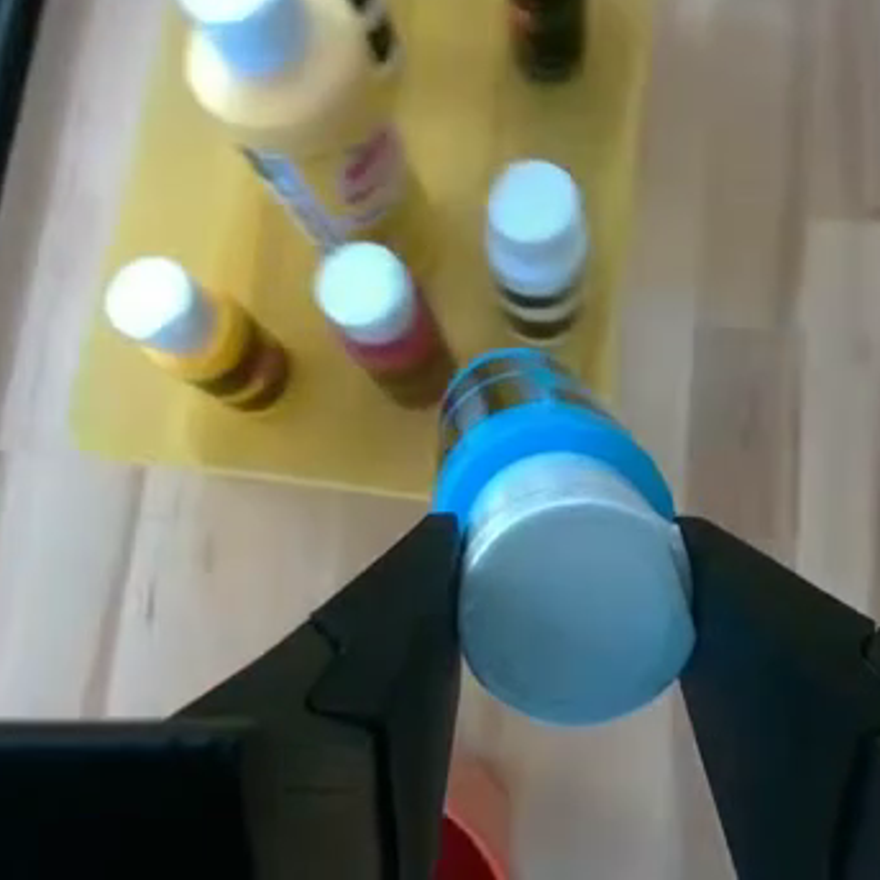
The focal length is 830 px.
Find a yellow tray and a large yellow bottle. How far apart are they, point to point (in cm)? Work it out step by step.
Yellow tray: at (479, 121), depth ≈ 36.7 cm
Large yellow bottle: at (280, 70), depth ≈ 21.5 cm
Gap across the image ≈ 6.5 cm
Depth gap = 36.7 - 21.5 = 15.2 cm
Distance = sqrt(gap across the image^2 + depth gap^2) = sqrt(6.5^2 + 15.2^2) = 16.5 cm
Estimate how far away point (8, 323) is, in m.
0.37
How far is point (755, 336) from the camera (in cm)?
33.6
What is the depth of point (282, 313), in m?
0.36
